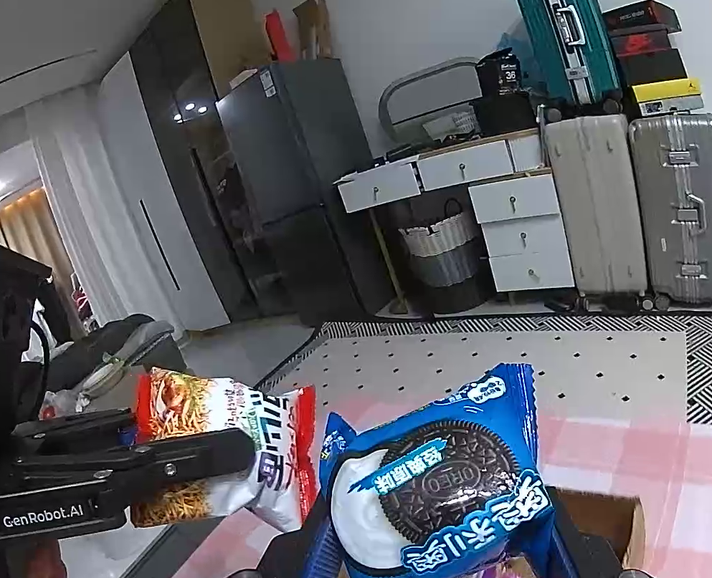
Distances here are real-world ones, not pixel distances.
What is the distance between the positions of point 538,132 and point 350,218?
42.03 inches

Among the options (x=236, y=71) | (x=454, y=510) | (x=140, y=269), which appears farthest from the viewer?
(x=140, y=269)

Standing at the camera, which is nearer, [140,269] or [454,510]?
[454,510]

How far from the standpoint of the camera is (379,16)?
2.09 m

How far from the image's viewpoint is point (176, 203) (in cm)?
307.3

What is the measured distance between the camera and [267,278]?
2912 mm

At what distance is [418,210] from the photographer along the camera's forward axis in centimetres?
217.6

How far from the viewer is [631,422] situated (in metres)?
0.42

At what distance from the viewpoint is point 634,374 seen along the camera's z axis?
45.91 inches

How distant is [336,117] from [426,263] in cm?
98.2

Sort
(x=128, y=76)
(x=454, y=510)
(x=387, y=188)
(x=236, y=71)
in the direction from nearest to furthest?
(x=454, y=510) → (x=387, y=188) → (x=236, y=71) → (x=128, y=76)

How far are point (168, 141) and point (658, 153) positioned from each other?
2917 millimetres

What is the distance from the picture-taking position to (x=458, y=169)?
5.902 feet

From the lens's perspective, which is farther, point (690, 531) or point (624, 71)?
point (624, 71)

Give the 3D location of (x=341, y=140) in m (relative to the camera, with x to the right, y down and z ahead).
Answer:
(-0.103, -0.816, 2.324)

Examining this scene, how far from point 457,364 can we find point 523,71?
125.8 centimetres

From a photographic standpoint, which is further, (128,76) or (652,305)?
(128,76)

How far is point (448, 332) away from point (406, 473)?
1902 mm

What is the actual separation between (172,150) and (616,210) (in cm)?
277.9

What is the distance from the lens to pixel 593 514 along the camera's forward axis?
0.25 m

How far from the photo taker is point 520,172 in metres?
1.67

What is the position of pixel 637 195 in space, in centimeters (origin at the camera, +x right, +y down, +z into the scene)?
(102.3, -41.1, 140.0)

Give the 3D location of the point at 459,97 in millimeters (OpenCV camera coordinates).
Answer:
(460, -979, 2011)
